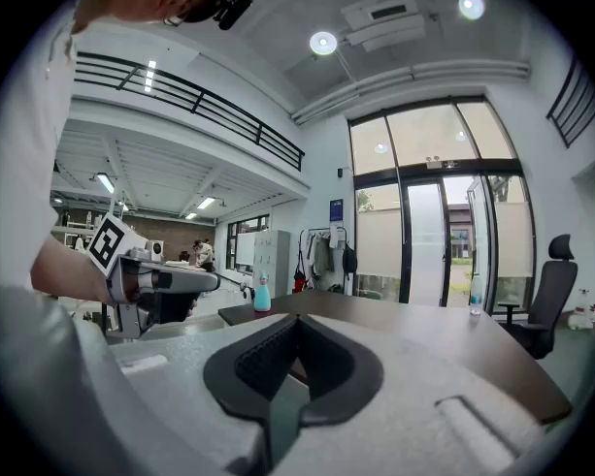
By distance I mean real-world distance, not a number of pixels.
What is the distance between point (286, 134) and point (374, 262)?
349.6 centimetres

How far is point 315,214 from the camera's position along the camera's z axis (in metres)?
3.107

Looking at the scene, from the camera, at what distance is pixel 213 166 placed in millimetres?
2380

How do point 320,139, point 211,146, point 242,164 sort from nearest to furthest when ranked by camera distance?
point 211,146 < point 242,164 < point 320,139

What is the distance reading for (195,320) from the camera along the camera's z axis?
204.7 cm

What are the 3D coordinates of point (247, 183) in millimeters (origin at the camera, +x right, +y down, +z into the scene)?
(-1123, -1237, 3162)

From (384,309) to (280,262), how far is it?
2.742 metres

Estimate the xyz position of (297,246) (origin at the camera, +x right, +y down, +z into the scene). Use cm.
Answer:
(0.0, 20.1, 335.8)

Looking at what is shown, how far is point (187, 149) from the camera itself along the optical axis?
1.500 meters

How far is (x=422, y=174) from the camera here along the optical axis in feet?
6.593

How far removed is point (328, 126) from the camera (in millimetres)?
3106

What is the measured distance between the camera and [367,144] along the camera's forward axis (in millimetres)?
2762

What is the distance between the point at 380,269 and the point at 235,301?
339.5 cm

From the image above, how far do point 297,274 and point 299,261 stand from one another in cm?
28.2

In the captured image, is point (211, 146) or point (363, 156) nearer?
point (211, 146)

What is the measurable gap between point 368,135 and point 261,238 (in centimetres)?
348.7

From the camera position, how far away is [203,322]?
2059mm

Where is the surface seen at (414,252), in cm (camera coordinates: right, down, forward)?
(199.4, 23.5, 209.6)

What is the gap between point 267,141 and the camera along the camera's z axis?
8.613ft

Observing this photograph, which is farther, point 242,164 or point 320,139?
point 320,139

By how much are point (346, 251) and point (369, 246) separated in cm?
66.4

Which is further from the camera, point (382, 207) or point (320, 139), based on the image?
point (320, 139)

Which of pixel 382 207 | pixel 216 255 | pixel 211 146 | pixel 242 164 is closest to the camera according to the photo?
pixel 211 146
